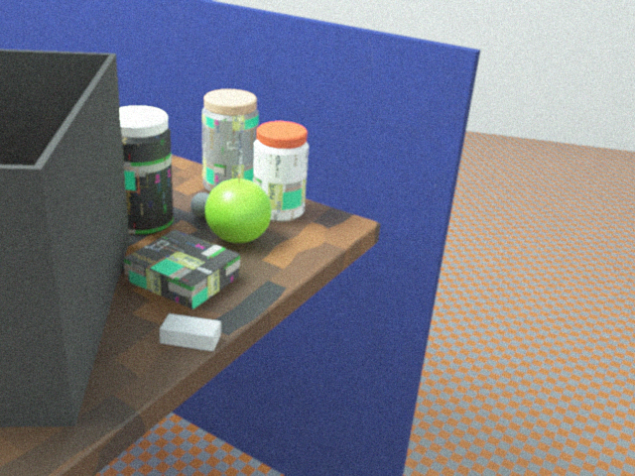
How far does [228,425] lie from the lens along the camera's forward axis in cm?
161.1

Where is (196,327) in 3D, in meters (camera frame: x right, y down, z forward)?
(-0.112, 0.083, 0.632)

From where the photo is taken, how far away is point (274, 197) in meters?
0.846

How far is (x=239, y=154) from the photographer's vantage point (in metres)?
0.891

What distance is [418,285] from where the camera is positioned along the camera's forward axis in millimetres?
1173

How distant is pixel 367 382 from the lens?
4.334 feet

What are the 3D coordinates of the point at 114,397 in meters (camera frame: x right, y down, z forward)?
(-0.170, 0.133, 0.568)

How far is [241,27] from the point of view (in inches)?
45.86

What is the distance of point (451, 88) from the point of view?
101.0 cm

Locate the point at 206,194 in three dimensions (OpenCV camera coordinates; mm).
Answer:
(-138, -54, 853)

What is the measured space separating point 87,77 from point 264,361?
0.881 metres

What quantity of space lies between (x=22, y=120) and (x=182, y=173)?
0.297m

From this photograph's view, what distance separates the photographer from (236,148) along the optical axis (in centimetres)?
88.6

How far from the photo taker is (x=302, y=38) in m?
1.111

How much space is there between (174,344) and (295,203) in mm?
286
